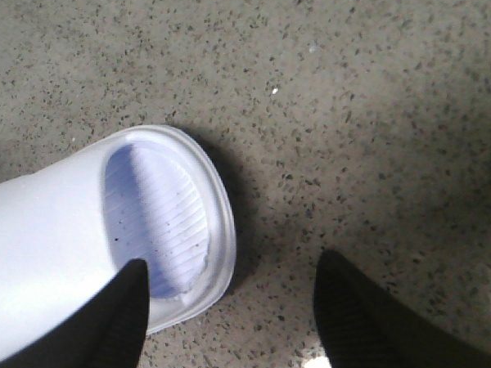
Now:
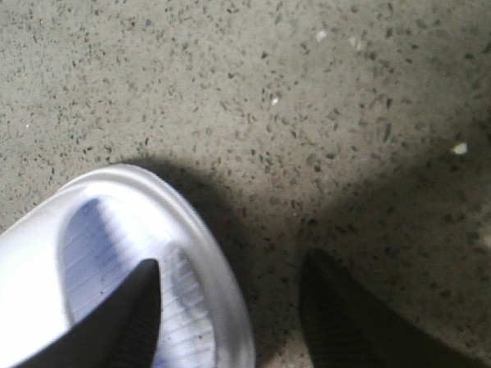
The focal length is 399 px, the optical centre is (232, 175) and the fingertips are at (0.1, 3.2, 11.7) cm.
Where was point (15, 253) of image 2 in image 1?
[66, 177]
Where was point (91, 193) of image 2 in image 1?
[132, 138]
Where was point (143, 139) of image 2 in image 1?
[171, 111]
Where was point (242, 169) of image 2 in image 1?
[244, 137]
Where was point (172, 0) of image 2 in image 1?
[211, 14]
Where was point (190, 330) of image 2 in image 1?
[189, 242]
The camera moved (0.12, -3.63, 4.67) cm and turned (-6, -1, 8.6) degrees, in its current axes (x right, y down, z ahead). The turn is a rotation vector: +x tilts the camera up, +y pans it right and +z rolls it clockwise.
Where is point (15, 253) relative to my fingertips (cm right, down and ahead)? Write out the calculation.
Match in image 1: (66, 177)
Lens distortion: small
Without the rotation = (66, 177) rotated by (6, 1, -8.6) degrees = (73, 160)
Parallax in y = 160 − 253 = -93 px
Pixels from centre = 160 − 175 = -15 px
Depth = (focal length × move down − pixels from centre × move ahead) ÷ parallax = (399 × (-3.63) − (-15) × 4.67) ÷ (-93) = (-1448.37 − (-70.05)) ÷ (-93) = -1378.32 ÷ (-93) = 14.8 cm
Right of the camera ≈ -7.9 cm
Down from the camera ≈ 2.8 cm
From the fingertips = (right, down, depth) − fingertips = (-7.9, 2.8, 14.8) − (0.1, 3.2, 11.7) = (-8.0, -0.4, 3.1) cm
Is that point where the fingertips would close? no
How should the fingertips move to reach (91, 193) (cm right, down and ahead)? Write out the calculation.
Match in image 1: (132, 138)
Lens distortion: small
Without the rotation = (132, 138) rotated by (6, 1, -8.6) degrees = (130, 111)
Parallax in y = 111 − 193 = -82 px
Pixels from centre = 111 − 175 = -64 px
Depth = (focal length × move down − pixels from centre × move ahead) ÷ parallax = (399 × (-3.63) − (-64) × 4.67) ÷ (-82) = (-1448.37 − (-298.88)) ÷ (-82) = -1149.49 ÷ (-82) = 14.0 cm
Right of the camera = (x − centre x) × depth ÷ focal length = (91 − 232) × 14.0 ÷ 399 = -4.9 cm
Down from the camera = (y − centre y) × depth ÷ focal length = (193 − 175) × 14.0 ÷ 399 = 0.6 cm
From the fingertips = (right, down, depth) − fingertips = (-4.9, 0.6, 14.0) − (0.1, 3.2, 11.7) = (-5.0, -2.6, 2.3) cm
Is that point where the fingertips would close? no
